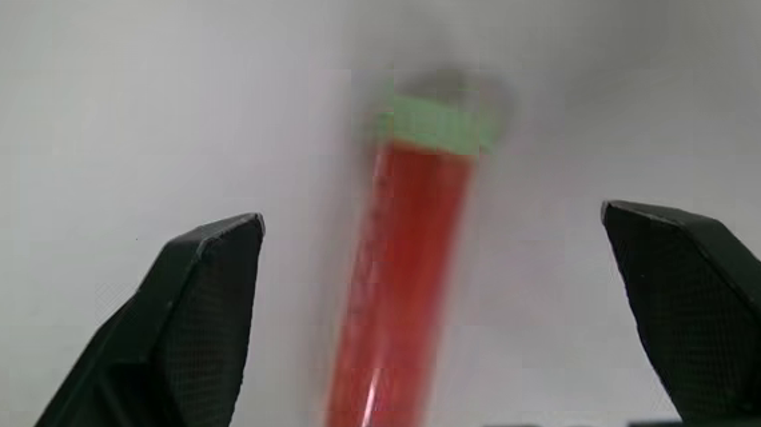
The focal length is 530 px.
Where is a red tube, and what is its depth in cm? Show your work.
Position in the image: (389, 335)
Endpoints: (352, 284), (441, 301)
Apparent span = √((441 − 352)² + (301 − 284)²) = 91 px
Physical span ≈ 2.5 cm
Distance = focal length × physical span ÷ apparent span = 530 × 2.5 ÷ 91 = 14.6 cm
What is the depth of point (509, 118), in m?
0.141
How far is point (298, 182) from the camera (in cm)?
14.8
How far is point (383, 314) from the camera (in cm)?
14.1
